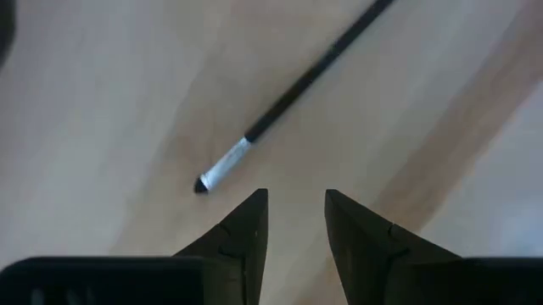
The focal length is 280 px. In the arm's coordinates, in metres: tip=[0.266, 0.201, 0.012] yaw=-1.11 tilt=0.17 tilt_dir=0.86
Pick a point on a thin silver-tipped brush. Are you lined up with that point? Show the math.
Thin silver-tipped brush: at (284, 105)
Where the gripper would land: (297, 186)
Gap right in the picture: about -0.006 m
Gap up in the picture: about 0.038 m
Picture right, in the arm's axes = (cos(yaw), sin(yaw)) = (cos(-1.11), sin(-1.11)) = (0.445, -0.896)
Picture up, in the arm's axes = (-sin(yaw), cos(yaw)) = (0.896, 0.445)
Move = gap right * picture right + gap up * picture up = -0.006 * (0.445, -0.896) + 0.038 * (0.896, 0.445) = (0.031, 0.022) m
New position = tip + move = (0.266, 0.201) + (0.031, 0.022) = (0.297, 0.223) m
Length of the move = sqrt(0.031^2 + 0.022^2) = 0.038 m
Lined up (within 0.02 m)? 0.038 >= 0.02, so no
